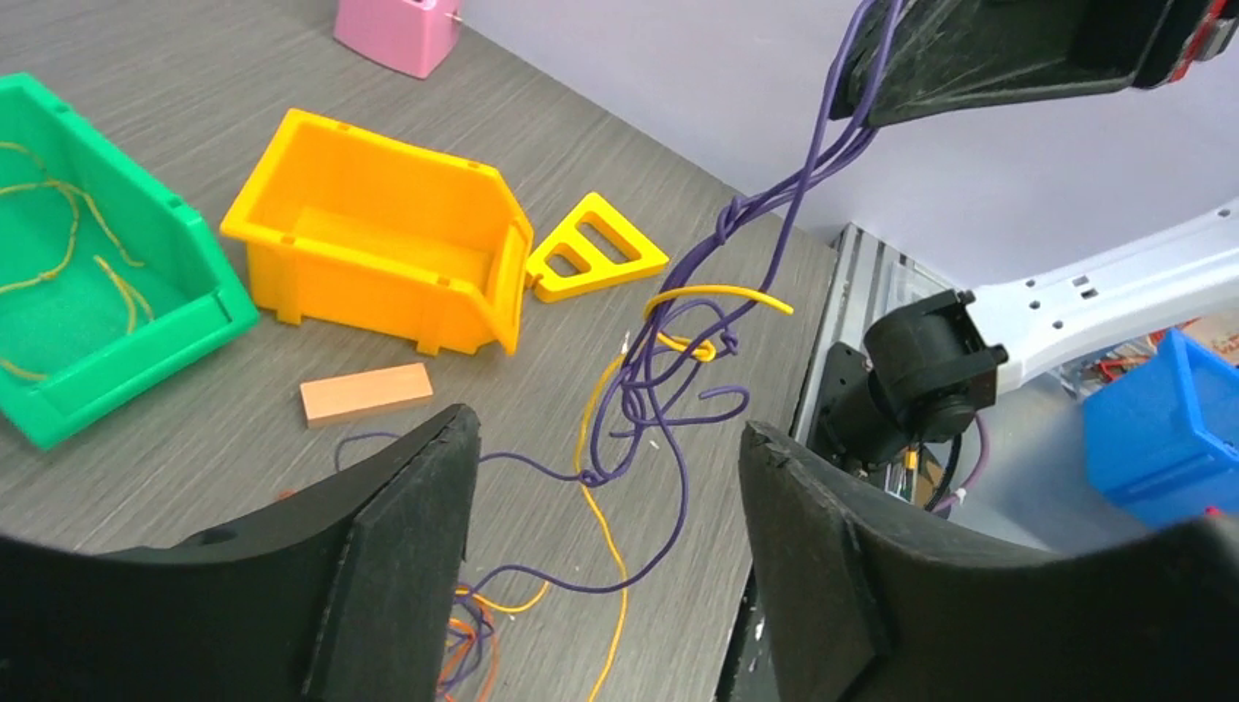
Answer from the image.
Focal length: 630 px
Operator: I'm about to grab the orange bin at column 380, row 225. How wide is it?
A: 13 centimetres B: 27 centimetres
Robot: A
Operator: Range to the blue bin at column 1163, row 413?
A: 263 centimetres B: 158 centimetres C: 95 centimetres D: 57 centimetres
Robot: D
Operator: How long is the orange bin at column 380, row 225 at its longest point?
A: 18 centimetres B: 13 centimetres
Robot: A
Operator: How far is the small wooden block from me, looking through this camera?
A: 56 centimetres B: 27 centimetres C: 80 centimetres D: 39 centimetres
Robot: D
